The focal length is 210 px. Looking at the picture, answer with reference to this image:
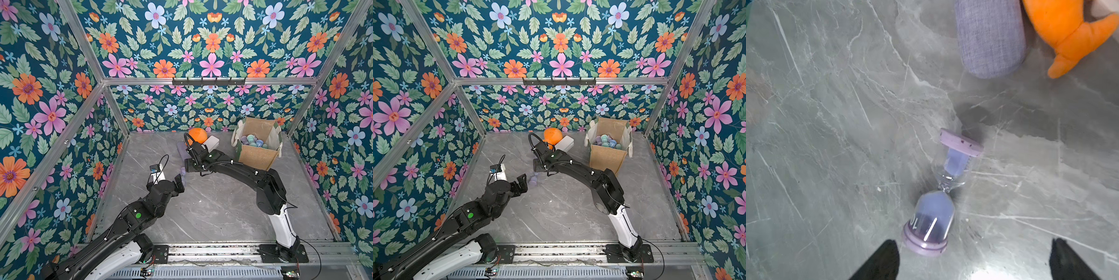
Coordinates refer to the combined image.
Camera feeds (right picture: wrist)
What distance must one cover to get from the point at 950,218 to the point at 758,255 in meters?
0.29

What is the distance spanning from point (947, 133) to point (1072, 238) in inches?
5.54

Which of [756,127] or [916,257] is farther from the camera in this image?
[756,127]

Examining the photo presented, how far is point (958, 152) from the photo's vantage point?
0.19 m

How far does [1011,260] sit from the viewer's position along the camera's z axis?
0.626ft

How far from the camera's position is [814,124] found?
0.30 meters

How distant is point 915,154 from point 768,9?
12.78 inches

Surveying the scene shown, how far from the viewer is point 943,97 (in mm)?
227

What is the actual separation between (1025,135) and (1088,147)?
0.06 metres

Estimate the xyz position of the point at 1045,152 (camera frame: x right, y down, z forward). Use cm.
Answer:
(10.6, 1.1, 18.2)

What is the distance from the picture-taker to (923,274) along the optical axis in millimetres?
227

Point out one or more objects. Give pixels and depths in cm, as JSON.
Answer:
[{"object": "grey fabric case", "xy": [986, 13], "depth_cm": 17.3}]

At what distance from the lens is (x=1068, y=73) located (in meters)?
0.18

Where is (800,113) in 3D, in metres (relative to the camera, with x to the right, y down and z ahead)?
(-0.174, -0.034, 0.313)

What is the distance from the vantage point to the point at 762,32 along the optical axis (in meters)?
0.35

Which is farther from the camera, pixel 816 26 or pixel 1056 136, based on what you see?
pixel 816 26

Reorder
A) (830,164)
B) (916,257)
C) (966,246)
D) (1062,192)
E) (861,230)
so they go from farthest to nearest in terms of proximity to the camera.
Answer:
(830,164), (861,230), (916,257), (966,246), (1062,192)

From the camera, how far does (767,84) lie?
343 millimetres
